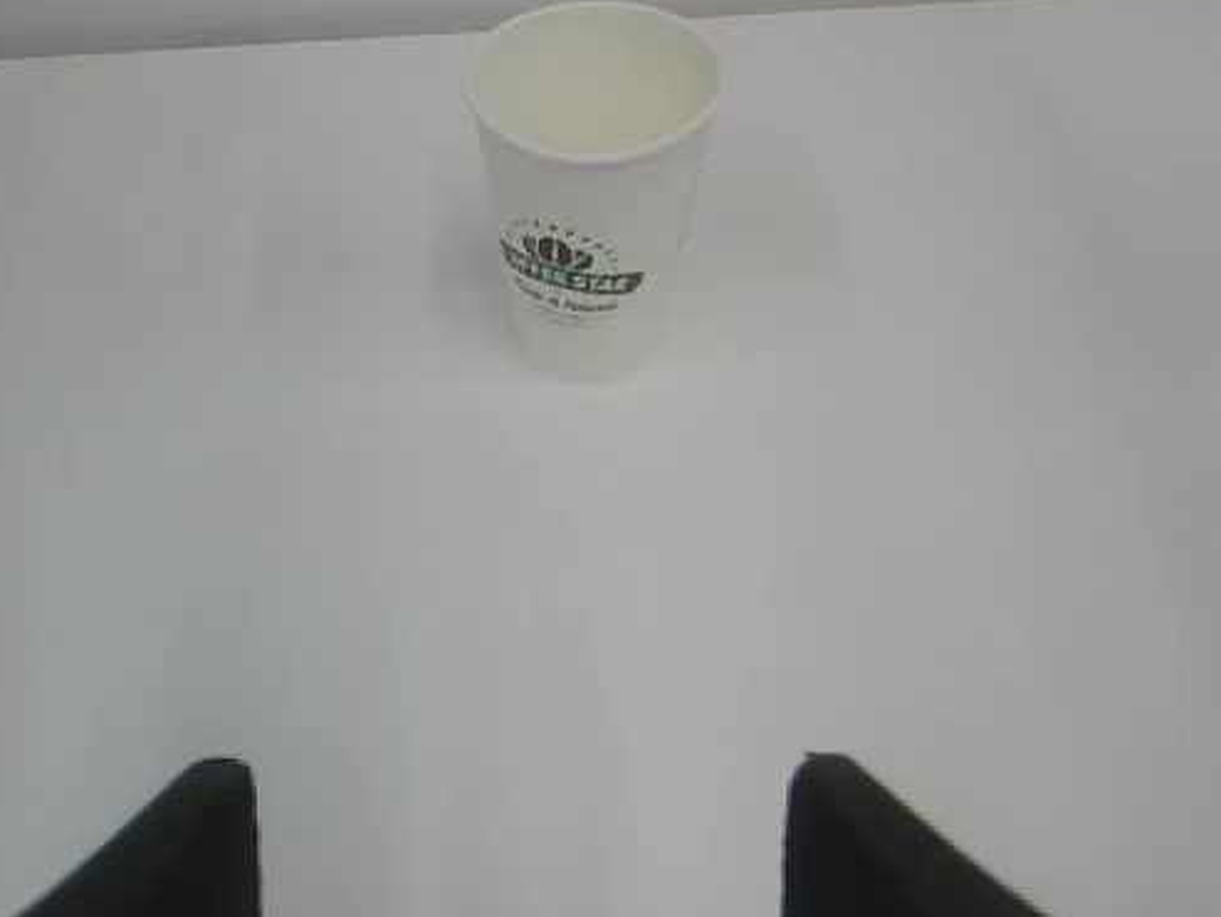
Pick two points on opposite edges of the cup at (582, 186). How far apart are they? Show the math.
Physical size: about 7.1 cm
Edge pixels: (484, 163), (689, 211)
Size in the image = sqrt((689 - 484)^2 + (211 - 163)^2) = 211 px
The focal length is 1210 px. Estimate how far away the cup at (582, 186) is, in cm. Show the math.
Depth = focal length * physical size / size in the image = 1210 * 7.1 / 211 = 40.7 cm
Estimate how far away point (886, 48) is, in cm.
60.1
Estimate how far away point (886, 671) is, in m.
0.394
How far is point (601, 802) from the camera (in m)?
0.371
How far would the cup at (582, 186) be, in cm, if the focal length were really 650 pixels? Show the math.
Depth = focal length * physical size / size in the image = 650 * 7.1 / 211 = 21.9 cm
